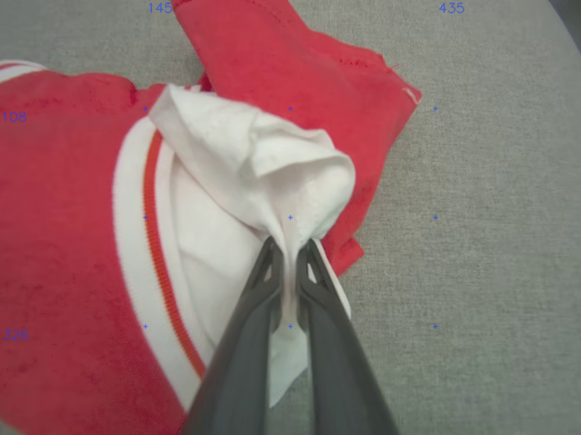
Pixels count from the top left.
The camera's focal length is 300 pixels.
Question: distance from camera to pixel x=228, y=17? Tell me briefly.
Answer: That's 5.9 inches.

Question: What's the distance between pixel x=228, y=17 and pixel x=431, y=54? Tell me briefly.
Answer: Around 5.5 inches.

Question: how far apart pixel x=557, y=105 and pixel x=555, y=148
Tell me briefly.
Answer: That's roughly 1.5 inches.

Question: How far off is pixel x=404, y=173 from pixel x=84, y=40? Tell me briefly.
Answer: Roughly 7.9 inches.

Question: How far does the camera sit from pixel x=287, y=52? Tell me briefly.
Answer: 5.9 inches or so.

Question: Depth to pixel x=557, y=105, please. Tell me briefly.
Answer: Estimated at 7.8 inches.

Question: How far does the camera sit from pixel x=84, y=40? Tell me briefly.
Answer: It's roughly 6.5 inches from the lens.

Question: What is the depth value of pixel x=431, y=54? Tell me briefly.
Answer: 8.0 inches from the camera.

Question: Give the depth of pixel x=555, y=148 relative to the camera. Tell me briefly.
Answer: Maybe 7.3 inches.

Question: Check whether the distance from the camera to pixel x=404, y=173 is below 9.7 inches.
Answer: Yes

